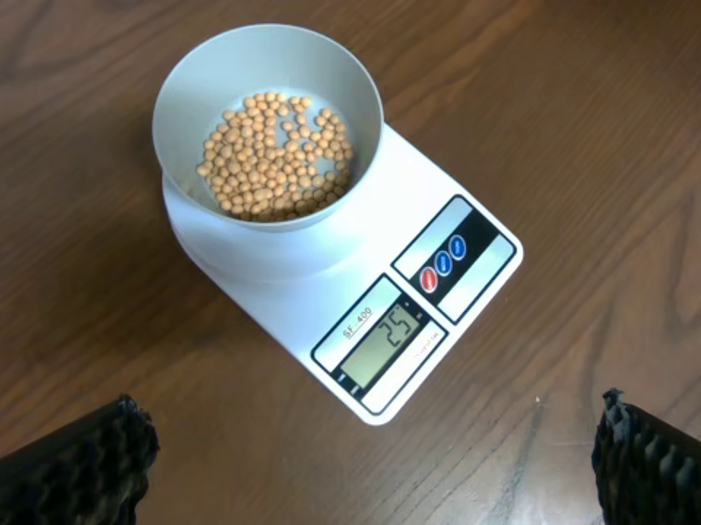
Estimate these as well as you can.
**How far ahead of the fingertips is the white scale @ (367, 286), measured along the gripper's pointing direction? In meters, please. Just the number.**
0.184

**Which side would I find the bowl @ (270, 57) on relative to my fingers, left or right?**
left

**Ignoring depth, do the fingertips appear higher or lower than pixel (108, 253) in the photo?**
Lower

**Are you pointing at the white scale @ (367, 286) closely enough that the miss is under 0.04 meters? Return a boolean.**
False

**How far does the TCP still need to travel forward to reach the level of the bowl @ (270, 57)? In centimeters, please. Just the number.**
22.5

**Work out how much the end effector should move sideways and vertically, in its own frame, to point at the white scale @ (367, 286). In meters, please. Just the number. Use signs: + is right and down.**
[-0.005, 0.069]

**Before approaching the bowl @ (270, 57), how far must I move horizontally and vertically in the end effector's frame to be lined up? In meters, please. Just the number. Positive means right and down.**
[-0.060, -0.058]

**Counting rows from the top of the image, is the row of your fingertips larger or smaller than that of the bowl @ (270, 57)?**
Larger

